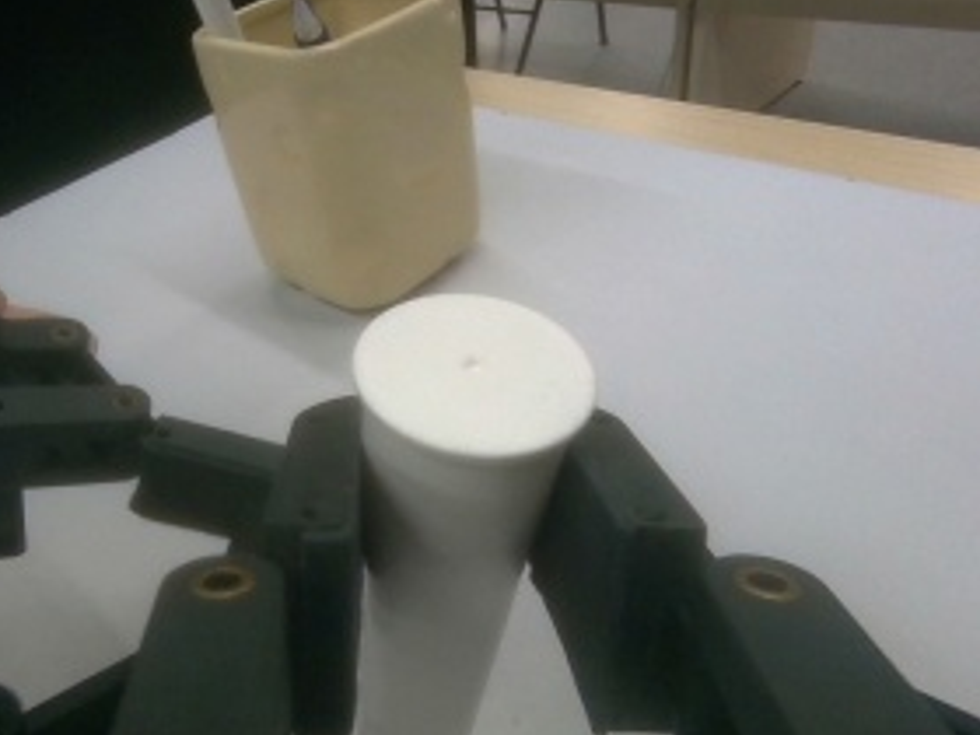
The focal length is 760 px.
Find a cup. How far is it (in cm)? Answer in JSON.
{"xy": [341, 113], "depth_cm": 26.2}
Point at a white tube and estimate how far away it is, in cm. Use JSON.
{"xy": [470, 372], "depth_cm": 8.0}
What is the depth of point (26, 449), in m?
0.14
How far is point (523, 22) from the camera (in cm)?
258.2
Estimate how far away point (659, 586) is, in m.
0.07
